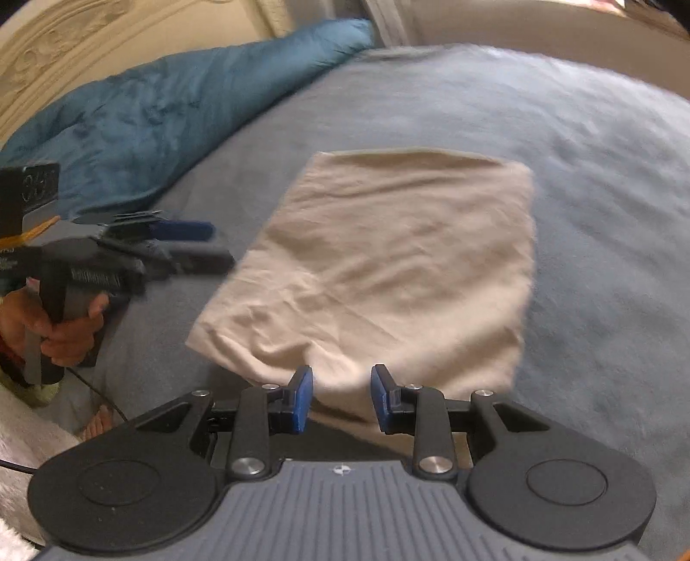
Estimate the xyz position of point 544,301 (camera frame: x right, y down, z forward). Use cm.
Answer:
(16.1, 0.3, 22.3)

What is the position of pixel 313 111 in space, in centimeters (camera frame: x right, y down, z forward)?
(-6.1, -38.7, 59.2)

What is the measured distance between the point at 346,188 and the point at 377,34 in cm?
127.4

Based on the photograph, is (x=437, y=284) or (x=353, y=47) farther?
(x=353, y=47)

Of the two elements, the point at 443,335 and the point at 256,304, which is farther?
the point at 256,304

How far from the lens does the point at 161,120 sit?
575 mm

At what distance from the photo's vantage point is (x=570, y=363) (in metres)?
0.190

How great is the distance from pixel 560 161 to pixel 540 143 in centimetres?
4.6

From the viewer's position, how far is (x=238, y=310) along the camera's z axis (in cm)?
25.1

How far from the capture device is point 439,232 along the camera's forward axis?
0.252 m

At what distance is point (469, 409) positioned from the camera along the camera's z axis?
8.6 cm

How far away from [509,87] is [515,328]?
0.506 metres

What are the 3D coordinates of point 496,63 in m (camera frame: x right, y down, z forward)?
(0.347, -0.532, 0.529)

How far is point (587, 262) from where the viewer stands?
8.88 inches

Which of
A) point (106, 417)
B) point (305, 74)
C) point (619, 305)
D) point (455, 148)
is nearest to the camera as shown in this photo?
point (619, 305)

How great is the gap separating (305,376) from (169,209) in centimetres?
56.5

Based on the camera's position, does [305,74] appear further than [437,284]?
Yes

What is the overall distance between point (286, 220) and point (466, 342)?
20.3 cm

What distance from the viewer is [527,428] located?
68mm

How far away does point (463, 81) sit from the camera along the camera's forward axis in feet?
1.625

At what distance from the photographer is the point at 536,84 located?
427 mm

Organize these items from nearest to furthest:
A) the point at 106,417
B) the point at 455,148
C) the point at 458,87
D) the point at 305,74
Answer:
1. the point at 106,417
2. the point at 455,148
3. the point at 458,87
4. the point at 305,74

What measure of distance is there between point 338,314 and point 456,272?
0.307 ft
